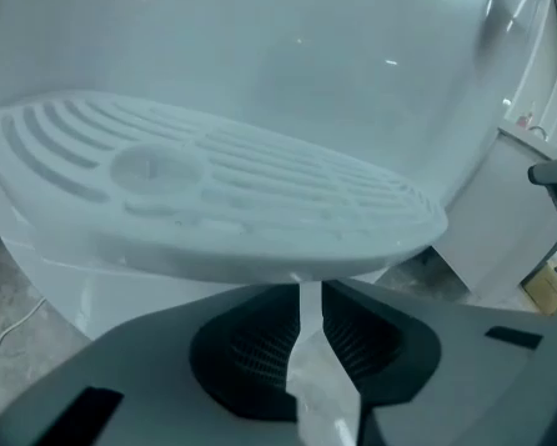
farther item, the surface at (460, 287) vs the surface at (476, 193): surface at (460, 287)
3D dist the surface at (387, 272) to the surface at (460, 287) (cm): 55.1
the surface at (482, 265) to the surface at (477, 234) dist (cm): 13.3
the surface at (387, 272) observed depth (cm): 71.8
closer: the surface at (485, 185) or the surface at (456, 218): surface at (485, 185)
